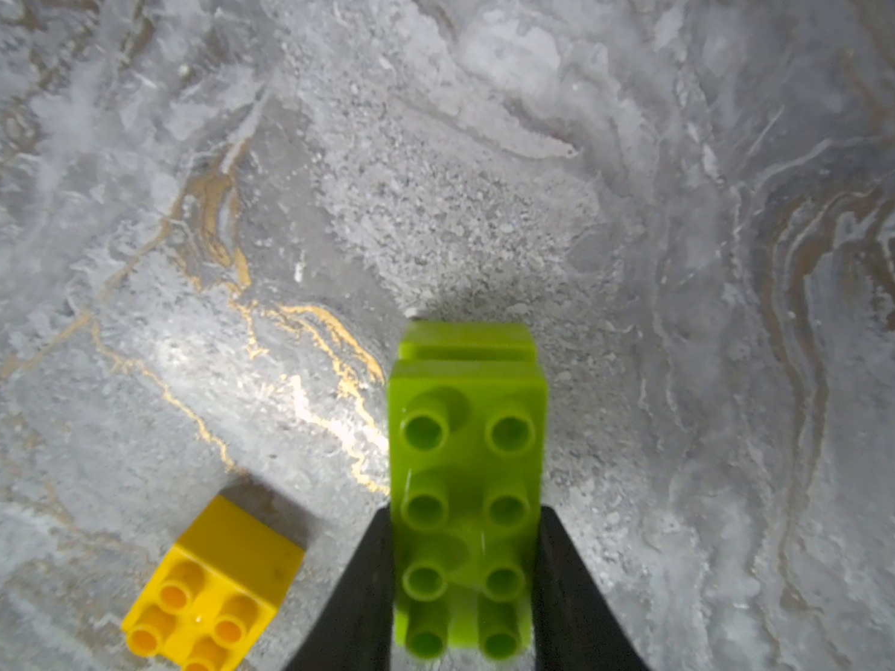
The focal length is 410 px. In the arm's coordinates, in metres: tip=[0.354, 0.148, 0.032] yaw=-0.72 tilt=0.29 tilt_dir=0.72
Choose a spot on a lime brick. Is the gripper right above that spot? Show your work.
Lime brick: at (466, 492)
Spot straight below the gripper: (471, 532)
Gap right in the image ≈ -0.002 m
Gap up in the image ≈ 0.016 m
Image right, in the arm's axes = (cos(yaw), sin(yaw)) = (cos(-0.72), sin(-0.72)) = (0.752, -0.659)
Image up, in the arm's axes = (-sin(yaw), cos(yaw)) = (0.659, 0.752)
Move = gap right · image right + gap up · image up = -0.002 · (0.752, -0.659) + 0.016 · (0.659, 0.752) = (0.009, 0.013) m
New position = tip + move = (0.354, 0.148) + (0.009, 0.013) = (0.363, 0.161) m
Distance to move = √(0.009² + 0.013²) = 0.016 m
Lined up (within 0.02 m)? 0.016 < 0.02, so yes
